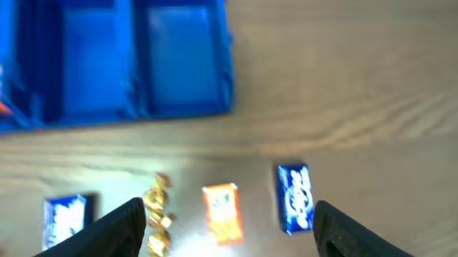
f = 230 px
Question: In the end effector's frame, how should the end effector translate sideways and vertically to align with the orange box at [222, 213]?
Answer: 0.010 m to the left and 0.136 m down

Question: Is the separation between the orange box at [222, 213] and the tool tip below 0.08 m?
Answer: no

